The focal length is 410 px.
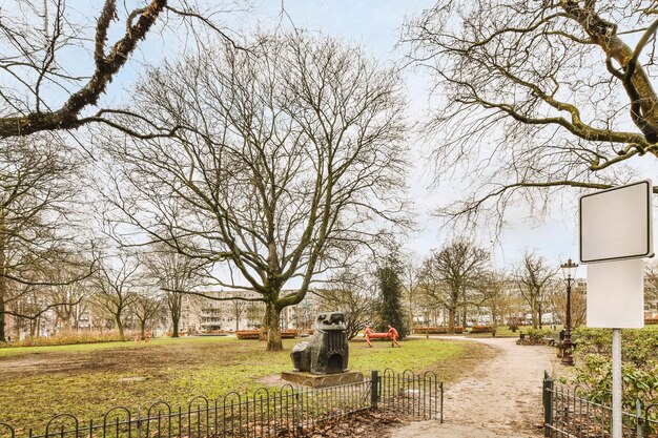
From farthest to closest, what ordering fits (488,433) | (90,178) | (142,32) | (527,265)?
1. (527,265)
2. (90,178)
3. (488,433)
4. (142,32)

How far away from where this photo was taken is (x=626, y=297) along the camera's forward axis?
104 inches

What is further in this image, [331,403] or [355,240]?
[355,240]

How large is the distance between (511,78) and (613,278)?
18.2ft

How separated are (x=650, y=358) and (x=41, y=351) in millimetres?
32126

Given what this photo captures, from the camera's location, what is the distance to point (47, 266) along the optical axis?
18.4 meters

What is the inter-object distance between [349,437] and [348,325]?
77.4ft

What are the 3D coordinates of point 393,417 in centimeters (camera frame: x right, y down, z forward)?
(127, 391, 809)

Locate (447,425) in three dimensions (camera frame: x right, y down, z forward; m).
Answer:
(2.17, 3.80, 7.55)

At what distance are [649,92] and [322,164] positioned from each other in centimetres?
1383

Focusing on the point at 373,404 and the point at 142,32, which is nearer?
the point at 142,32

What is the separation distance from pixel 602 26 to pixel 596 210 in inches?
172

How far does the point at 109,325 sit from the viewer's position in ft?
233

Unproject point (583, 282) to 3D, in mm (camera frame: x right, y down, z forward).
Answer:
(31348, 7756, 50562)

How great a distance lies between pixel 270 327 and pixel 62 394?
12155 millimetres

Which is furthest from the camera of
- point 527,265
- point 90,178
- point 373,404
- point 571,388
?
point 527,265

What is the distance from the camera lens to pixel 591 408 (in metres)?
8.06

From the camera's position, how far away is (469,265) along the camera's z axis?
4375cm

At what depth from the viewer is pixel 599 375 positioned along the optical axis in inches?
274

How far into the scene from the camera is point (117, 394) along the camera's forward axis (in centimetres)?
1038

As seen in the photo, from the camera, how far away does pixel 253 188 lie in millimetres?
20766

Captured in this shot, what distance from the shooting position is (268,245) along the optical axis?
2180 cm
